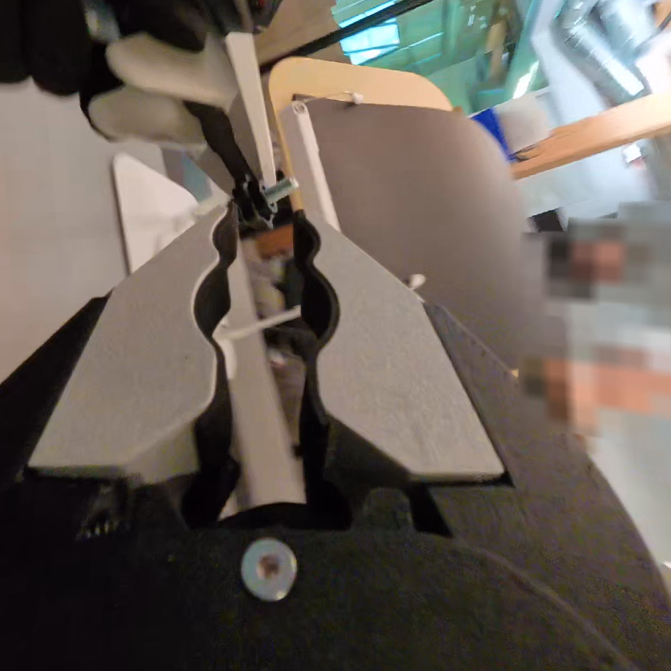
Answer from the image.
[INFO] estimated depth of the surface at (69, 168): 31.7 centimeters
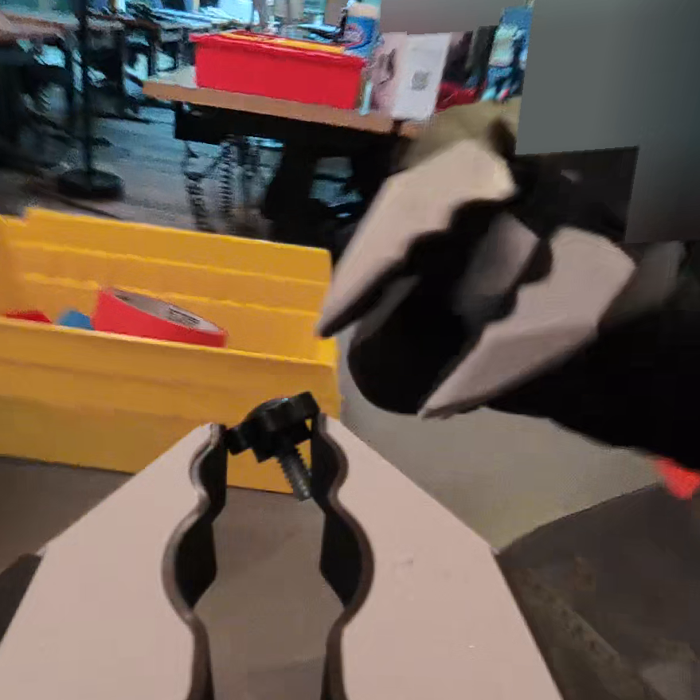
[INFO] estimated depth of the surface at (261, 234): 340.6 centimeters
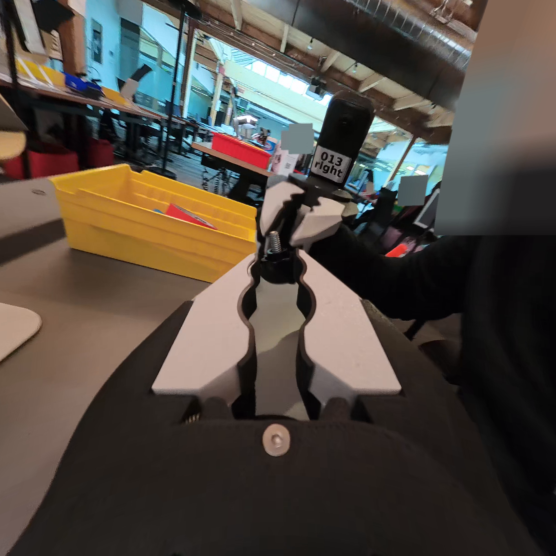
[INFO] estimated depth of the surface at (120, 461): 4.6 centimeters
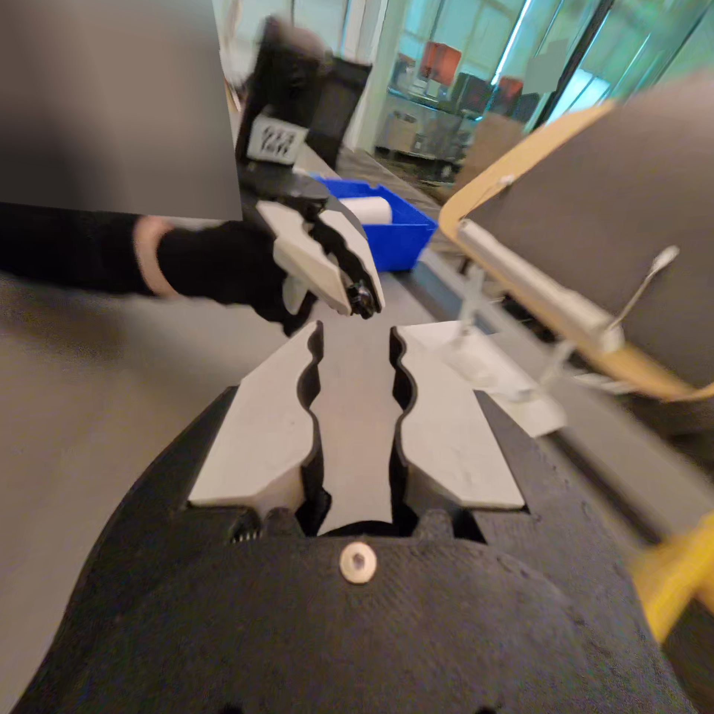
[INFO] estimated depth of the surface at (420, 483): 6.8 centimeters
